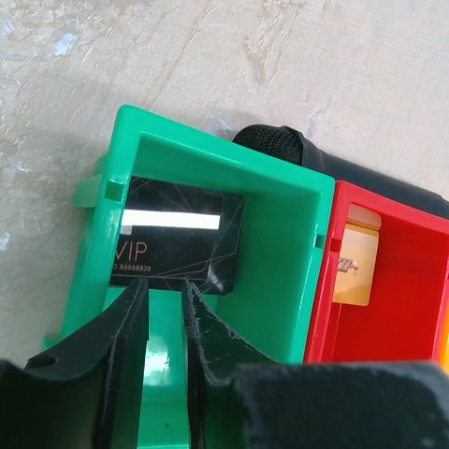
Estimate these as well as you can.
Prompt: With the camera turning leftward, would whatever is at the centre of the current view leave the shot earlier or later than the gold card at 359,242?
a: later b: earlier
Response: a

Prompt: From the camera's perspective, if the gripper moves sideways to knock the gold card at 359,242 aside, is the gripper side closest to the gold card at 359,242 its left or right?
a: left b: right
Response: b

